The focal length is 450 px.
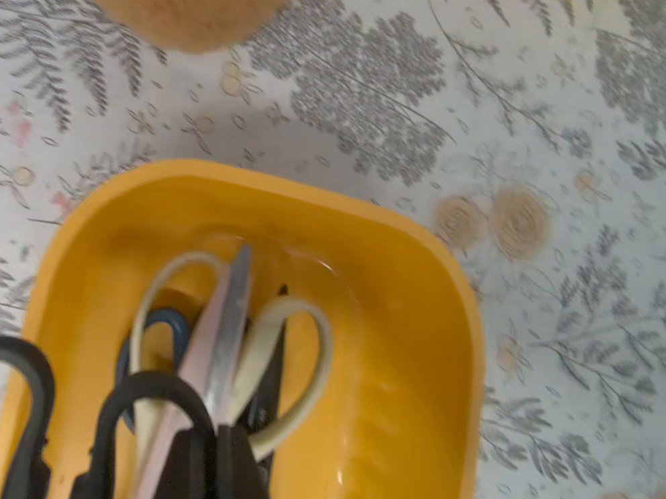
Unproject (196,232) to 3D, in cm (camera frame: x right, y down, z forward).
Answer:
(-6.3, -0.7, 20.2)

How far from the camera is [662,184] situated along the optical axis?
0.342 m

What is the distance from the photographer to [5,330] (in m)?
0.172

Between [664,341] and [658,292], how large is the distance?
26mm

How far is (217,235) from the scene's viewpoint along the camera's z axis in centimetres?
20.9

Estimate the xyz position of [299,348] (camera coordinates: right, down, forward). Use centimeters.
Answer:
(-1.8, 4.4, 22.9)

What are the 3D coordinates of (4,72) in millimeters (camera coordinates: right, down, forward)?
(-147, -74, 169)

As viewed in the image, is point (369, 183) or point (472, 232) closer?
point (369, 183)

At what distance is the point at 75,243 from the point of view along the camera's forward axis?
0.433ft

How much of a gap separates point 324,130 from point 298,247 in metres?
0.061

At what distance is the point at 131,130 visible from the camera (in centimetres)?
19.6

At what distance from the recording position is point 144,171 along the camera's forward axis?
0.138 m

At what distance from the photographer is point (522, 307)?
0.963 feet

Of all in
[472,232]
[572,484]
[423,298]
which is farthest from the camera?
[572,484]

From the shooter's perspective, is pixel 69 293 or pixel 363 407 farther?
pixel 363 407

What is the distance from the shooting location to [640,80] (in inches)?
13.25

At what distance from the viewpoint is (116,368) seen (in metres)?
0.182

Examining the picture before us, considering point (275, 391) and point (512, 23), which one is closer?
point (275, 391)

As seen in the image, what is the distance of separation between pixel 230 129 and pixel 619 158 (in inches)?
9.56

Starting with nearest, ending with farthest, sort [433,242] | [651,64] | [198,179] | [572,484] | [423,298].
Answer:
1. [198,179]
2. [433,242]
3. [423,298]
4. [572,484]
5. [651,64]

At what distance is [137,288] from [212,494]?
13.0 centimetres

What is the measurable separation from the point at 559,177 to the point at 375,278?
0.144 metres

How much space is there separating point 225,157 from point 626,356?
0.844ft
